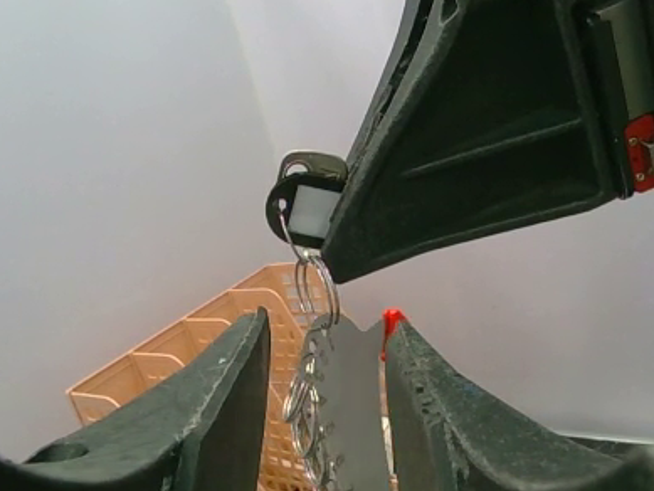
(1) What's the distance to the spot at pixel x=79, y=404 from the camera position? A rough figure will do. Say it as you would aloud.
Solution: Sixty-four centimetres.
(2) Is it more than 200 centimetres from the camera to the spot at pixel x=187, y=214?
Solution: No.
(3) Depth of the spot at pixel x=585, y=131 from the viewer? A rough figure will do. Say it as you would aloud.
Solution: Sixteen centimetres.
